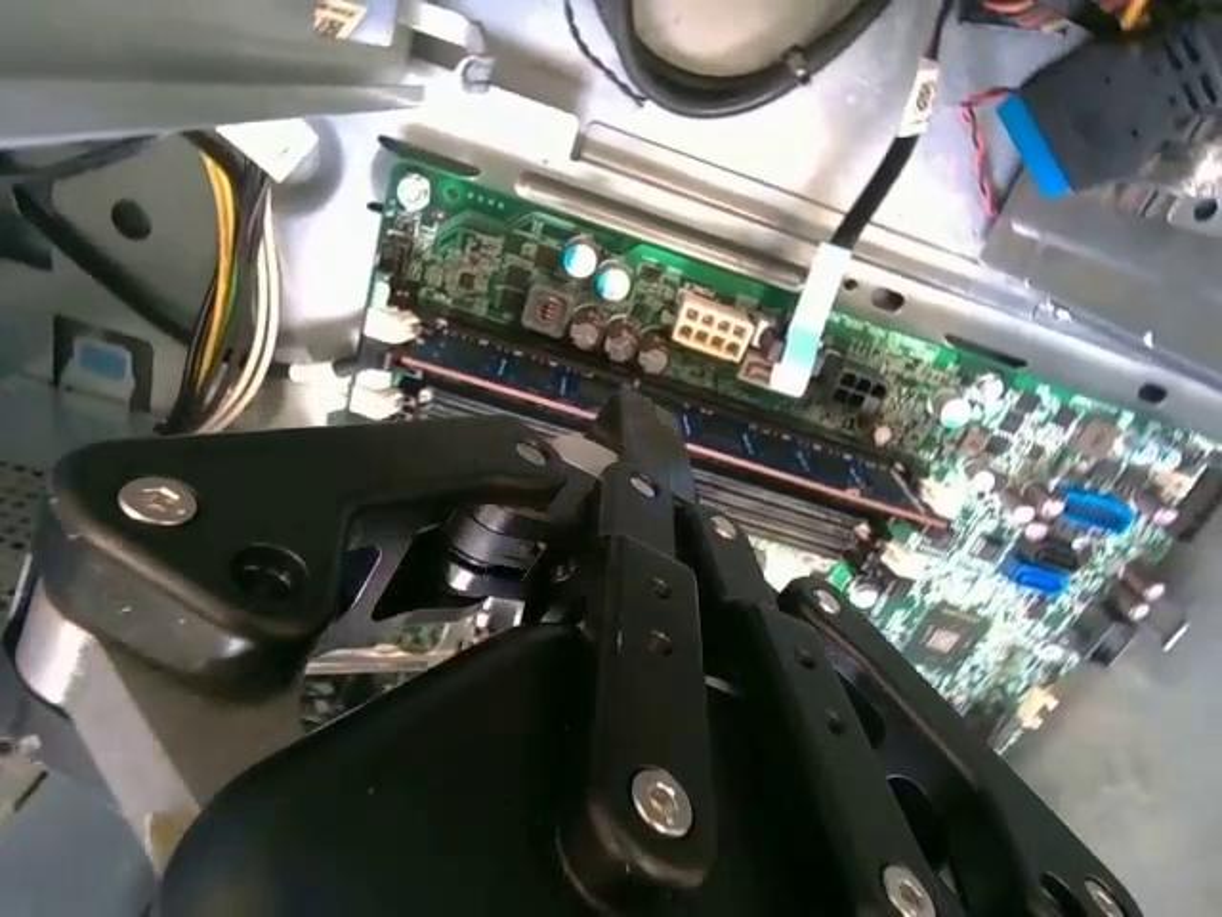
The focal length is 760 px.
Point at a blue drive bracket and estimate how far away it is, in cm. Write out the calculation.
Location: (1096, 113)
Endpoints: (1096, 41), (1155, 154)
Size in the image = √((1155 − 1096)² + (154 − 41)²) = 127 px
Physical size ≈ 2.2 cm
Distance from the camera = focal length × physical size ÷ size in the image = 760 × 2.2 ÷ 127 = 13.2 cm
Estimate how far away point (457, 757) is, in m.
0.07
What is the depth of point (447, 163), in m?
0.18
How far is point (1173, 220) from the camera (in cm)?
13.5
